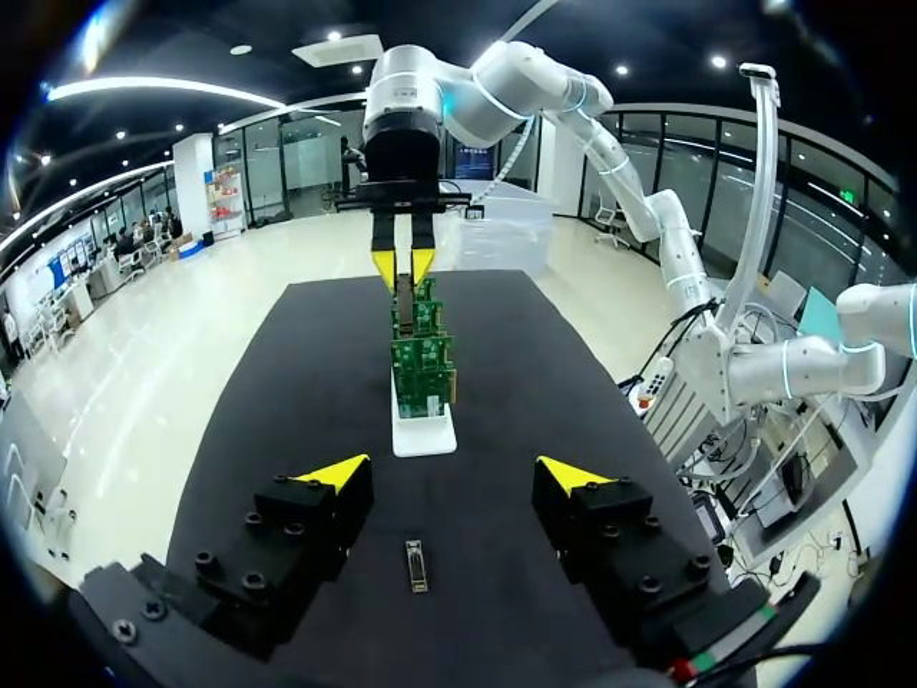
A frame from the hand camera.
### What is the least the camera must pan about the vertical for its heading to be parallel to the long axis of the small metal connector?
Approximately 12°.

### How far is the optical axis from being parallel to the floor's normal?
Approximately 55°.

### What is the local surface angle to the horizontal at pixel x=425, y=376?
Approximately 89°.

